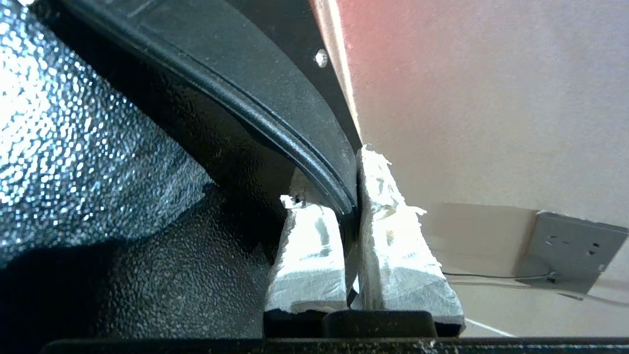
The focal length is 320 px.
- dist the surface at (447,154) to the surface at (424,52), in centimeters? Roughly is fine. Leave out the unit.
= 14
- Camera distance of the surface at (516,212), in centimeters? Roughly is fine. Leave out the unit.
= 44
- How far is it from the surface at (516,212) over to the surface at (530,197), in centimeters? Roughly is fine. Leave out the unit.
= 3
- Tell me which of the surface at (560,314) and the surface at (530,197) is more distant from the lens.
= surface at (560,314)
- Range to the surface at (553,156), in centimeters? Roughly is fine. Leave out the unit.
= 37
- The surface at (424,52) and the surface at (594,254): which one is nearer to the camera?
= surface at (424,52)
- How far does the surface at (447,154) lie from the point of view of this shot, in centimeters? Roughly is fine. Leave out the unit.
= 43
